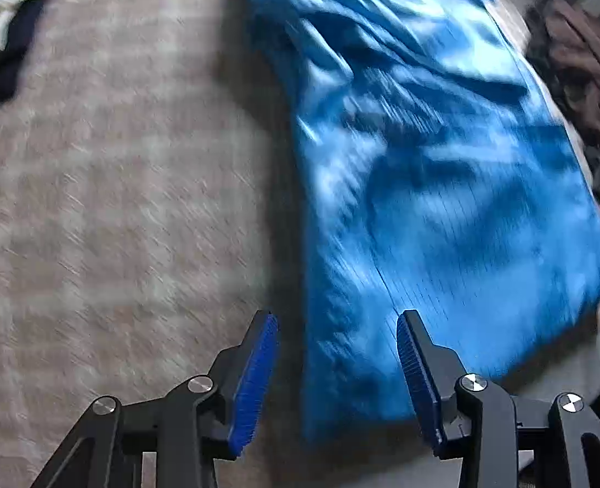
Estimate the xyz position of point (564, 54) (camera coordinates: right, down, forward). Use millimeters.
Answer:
(361, -264, 303)

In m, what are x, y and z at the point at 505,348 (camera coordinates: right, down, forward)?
(0.128, 0.069, 0.178)

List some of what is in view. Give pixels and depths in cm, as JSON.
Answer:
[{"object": "plaid cloth", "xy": [85, 166], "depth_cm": 17.4}, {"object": "blue garment", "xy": [420, 144], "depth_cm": 19.6}]

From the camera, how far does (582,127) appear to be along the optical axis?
300mm

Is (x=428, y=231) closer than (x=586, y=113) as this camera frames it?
Yes

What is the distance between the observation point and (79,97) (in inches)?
7.14

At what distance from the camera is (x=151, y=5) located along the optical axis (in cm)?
21.3

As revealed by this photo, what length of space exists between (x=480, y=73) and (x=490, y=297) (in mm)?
198

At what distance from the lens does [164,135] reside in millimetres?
193

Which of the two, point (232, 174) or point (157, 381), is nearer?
point (157, 381)

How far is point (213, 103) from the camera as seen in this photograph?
0.207 m

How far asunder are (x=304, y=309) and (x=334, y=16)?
7.37 inches

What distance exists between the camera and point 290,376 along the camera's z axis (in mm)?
179

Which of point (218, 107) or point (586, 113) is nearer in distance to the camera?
point (218, 107)

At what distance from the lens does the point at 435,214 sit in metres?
0.189

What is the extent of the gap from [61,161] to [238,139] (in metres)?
0.120

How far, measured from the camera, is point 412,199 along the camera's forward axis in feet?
0.619

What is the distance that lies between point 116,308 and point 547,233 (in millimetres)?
296
